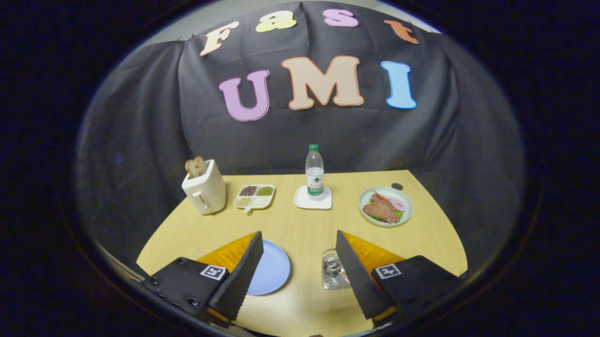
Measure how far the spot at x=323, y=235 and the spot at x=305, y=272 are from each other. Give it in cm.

13.9 centimeters

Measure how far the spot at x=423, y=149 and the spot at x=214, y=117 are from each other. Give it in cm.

111.9 centimeters

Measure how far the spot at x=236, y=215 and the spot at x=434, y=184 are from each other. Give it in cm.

92.3 centimeters

